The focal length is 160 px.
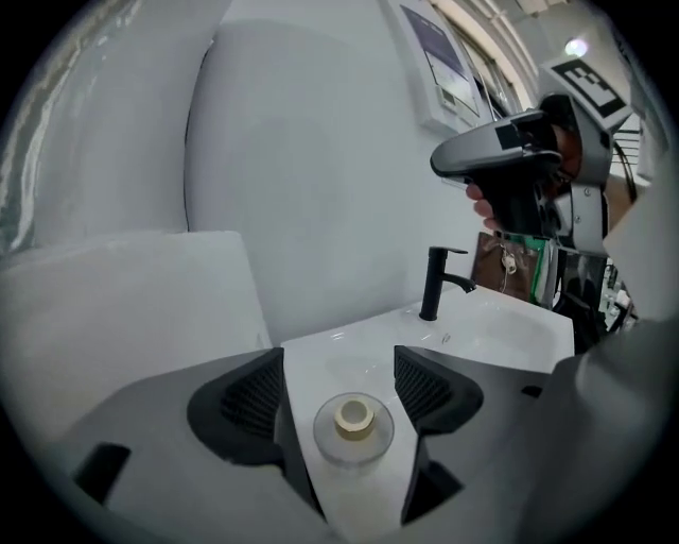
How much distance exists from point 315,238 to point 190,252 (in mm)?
231

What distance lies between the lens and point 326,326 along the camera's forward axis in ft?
1.24

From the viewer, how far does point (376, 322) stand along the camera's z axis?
36.4cm

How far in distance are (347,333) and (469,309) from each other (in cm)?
35.2

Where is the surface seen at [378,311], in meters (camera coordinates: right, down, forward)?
(0.107, 0.111, 0.425)

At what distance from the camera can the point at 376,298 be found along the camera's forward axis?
16.14 inches

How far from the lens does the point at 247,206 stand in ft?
0.84

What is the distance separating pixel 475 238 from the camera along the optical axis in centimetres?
53.5

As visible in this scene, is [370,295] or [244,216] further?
[370,295]

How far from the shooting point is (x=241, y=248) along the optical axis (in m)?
0.23

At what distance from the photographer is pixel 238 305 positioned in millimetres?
191

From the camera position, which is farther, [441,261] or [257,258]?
[441,261]

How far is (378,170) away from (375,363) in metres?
0.41

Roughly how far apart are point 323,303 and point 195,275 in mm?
273

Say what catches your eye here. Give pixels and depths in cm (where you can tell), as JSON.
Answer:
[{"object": "sink counter", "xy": [479, 329], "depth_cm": 37.4}, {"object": "upright bottle", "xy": [353, 422]}]

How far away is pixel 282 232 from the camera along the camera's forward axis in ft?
0.96

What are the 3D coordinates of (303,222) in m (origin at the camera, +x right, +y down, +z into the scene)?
(-0.069, -0.096, 0.303)
